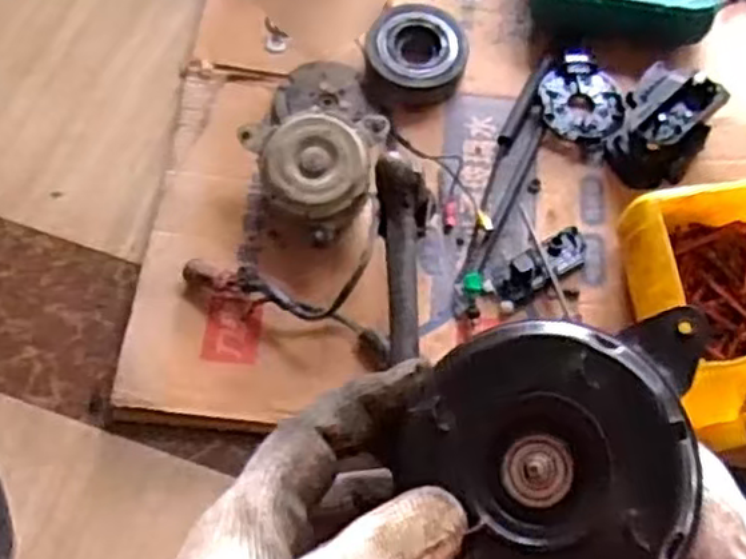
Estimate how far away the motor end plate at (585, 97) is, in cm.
92.7
